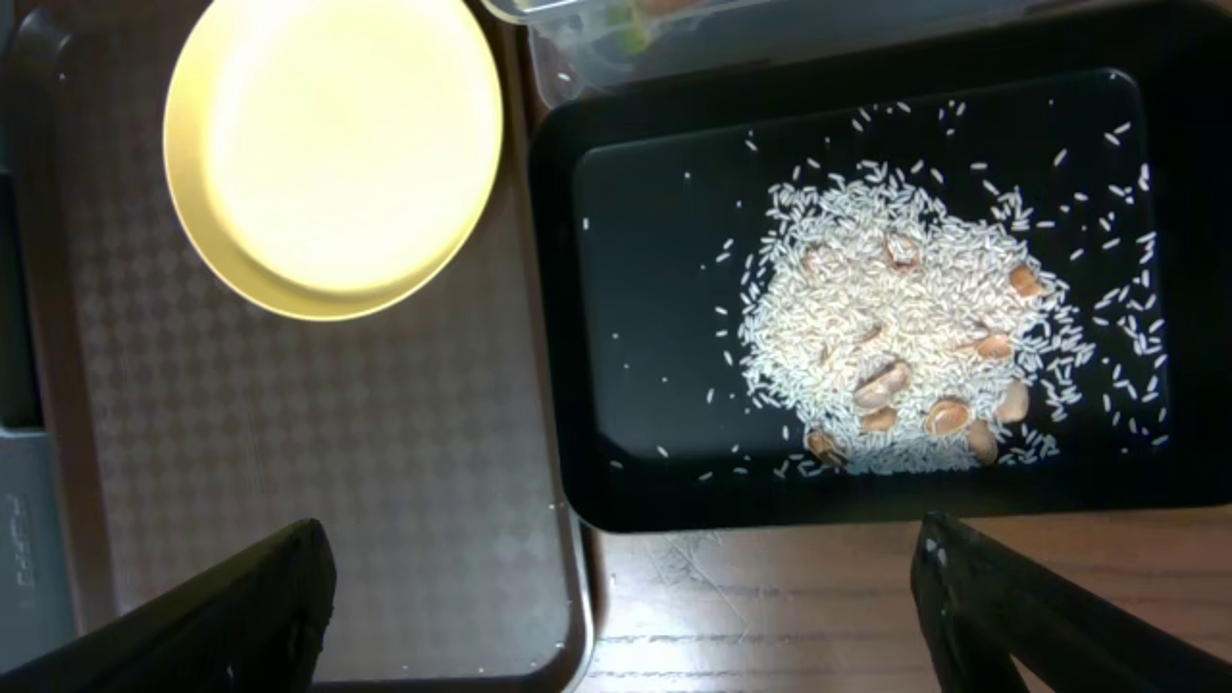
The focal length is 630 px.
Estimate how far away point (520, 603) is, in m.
0.316
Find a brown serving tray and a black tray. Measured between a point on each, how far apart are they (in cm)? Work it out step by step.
Brown serving tray: pixel (245, 420), depth ≈ 34.2 cm
Black tray: pixel (1157, 47), depth ≈ 24.3 cm
Difference across the image ≈ 44.4 cm
Depth difference = 34.2 - 24.3 = 9.9 cm
Straight-line distance = √(difference across the image² + depth difference²) = √(44.4² + 9.9²) = 45.5 cm
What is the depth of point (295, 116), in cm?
32.7
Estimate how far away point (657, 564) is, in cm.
30.4
